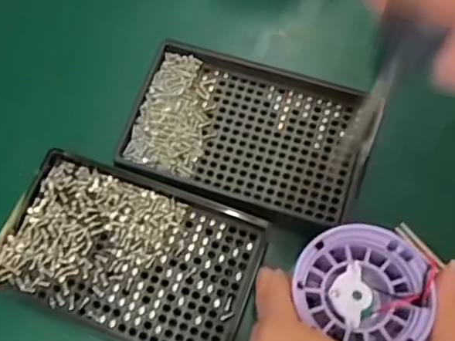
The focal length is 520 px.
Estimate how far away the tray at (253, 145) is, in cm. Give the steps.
Edge pixels: (133, 112), (359, 174)
True size: about 14.0 cm
Size in the image = sqrt((359 - 133)^2 + (174 - 112)^2) = 234 px
Distance from the camera = focal length * true size / size in the image = 520 * 14.0 / 234 = 31.1 cm
